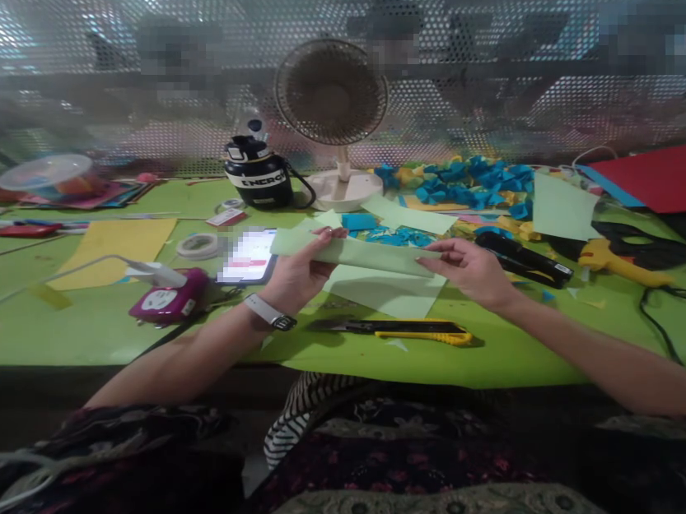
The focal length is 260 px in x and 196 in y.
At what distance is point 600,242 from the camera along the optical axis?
376mm

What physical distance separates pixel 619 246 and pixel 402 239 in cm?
37.6

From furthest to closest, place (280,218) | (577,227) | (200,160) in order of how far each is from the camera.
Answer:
(200,160), (280,218), (577,227)

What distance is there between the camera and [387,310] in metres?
0.345

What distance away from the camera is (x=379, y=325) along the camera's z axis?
315mm

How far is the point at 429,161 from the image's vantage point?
0.642 meters

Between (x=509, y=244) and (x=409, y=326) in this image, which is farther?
(x=509, y=244)

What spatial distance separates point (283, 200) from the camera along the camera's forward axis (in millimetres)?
559

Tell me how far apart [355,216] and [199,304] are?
0.322 meters

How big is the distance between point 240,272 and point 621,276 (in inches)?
22.71

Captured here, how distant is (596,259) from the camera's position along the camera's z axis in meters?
0.351

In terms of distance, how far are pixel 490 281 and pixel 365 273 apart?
194 mm

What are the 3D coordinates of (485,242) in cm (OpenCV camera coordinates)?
(22.3, -3.1, 37.9)

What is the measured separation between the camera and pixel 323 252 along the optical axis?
31.3cm

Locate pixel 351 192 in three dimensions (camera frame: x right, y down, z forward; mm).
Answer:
(20, -188, 560)

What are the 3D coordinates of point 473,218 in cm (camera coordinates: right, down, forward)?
(26.6, -10.4, 49.8)

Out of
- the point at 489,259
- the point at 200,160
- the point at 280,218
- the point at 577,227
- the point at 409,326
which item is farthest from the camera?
the point at 200,160

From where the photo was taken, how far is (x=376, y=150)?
74.7 cm

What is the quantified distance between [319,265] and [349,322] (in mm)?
103

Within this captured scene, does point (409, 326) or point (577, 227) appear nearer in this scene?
point (409, 326)

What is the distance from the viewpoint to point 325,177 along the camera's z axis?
0.622 m

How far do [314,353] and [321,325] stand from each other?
44 mm
